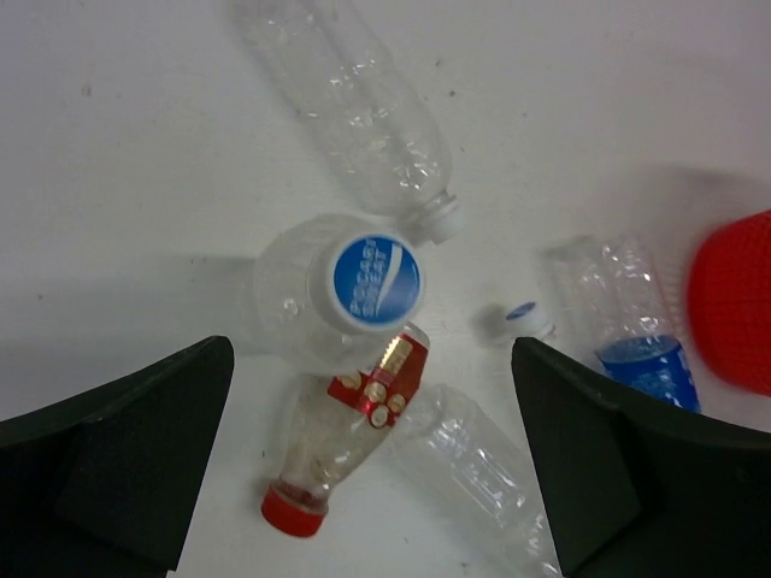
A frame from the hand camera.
In the gripper's forward direction, the gap from the tips to the blue-labelled bottle located at column 617, row 295 measures 7.0 inches.
Distance from the claw tips to the blue-printed white cap located at column 368, row 283 is estimated at 1.3 inches.
To be in line with the blue-labelled bottle located at column 617, row 295, the fingertips should slide 8.2 inches right.
